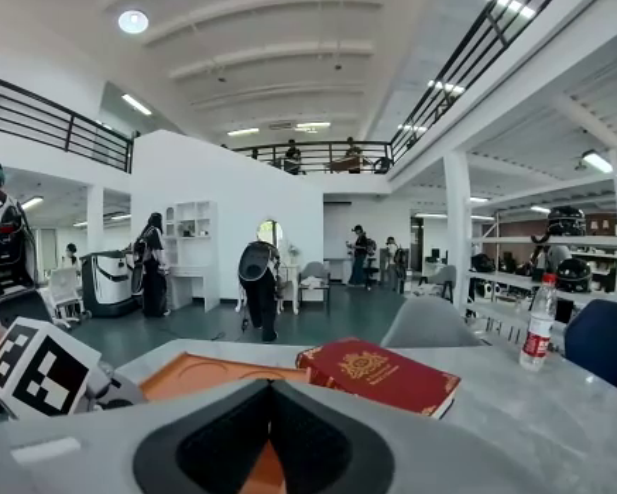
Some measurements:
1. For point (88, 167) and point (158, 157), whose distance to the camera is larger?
point (158, 157)
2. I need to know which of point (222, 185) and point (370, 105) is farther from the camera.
point (370, 105)
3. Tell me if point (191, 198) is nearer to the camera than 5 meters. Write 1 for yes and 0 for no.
1
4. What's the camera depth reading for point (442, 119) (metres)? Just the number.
2.59
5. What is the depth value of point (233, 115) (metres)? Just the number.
6.66
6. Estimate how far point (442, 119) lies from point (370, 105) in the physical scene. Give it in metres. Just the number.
4.15
